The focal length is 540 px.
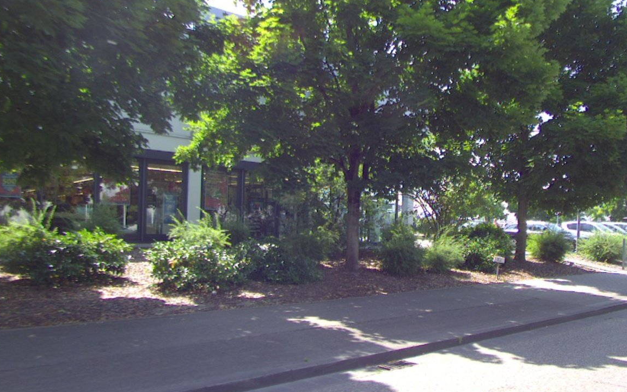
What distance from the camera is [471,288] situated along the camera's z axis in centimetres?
1216

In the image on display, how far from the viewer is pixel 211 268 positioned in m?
9.80

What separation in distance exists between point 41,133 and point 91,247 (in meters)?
3.65

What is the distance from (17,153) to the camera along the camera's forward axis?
27.9 ft

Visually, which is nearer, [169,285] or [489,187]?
[169,285]

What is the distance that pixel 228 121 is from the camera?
33.5 ft

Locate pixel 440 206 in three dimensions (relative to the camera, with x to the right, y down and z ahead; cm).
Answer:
(440, 37, 1865)

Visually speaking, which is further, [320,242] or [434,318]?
[320,242]

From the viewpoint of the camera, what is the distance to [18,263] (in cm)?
968

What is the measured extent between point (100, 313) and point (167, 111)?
14.7 feet

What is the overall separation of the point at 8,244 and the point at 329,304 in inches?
265

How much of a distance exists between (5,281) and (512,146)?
14.2 meters

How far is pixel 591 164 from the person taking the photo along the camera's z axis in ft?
50.1

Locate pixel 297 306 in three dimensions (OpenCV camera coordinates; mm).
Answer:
(-270, 1783, 8921)

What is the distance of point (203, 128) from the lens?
1182 centimetres

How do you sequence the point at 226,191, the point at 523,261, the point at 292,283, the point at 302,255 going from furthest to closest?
1. the point at 226,191
2. the point at 523,261
3. the point at 302,255
4. the point at 292,283

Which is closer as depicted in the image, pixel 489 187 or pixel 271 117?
pixel 271 117

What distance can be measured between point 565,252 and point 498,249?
7440 millimetres

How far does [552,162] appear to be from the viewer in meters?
16.3

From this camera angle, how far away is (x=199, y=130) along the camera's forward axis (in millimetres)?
12025

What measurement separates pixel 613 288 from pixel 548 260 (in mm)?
5141

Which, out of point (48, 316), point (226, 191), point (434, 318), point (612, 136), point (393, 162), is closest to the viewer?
point (48, 316)

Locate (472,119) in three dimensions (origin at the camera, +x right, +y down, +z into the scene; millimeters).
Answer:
(3096, -1422, 10638)
